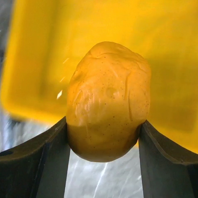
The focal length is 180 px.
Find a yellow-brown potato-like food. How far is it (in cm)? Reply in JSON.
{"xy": [108, 99], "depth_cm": 10.8}
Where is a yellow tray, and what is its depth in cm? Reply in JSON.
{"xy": [190, 82], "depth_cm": 22.9}
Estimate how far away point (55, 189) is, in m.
0.10
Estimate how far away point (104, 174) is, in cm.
25.2
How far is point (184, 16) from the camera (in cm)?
22.7
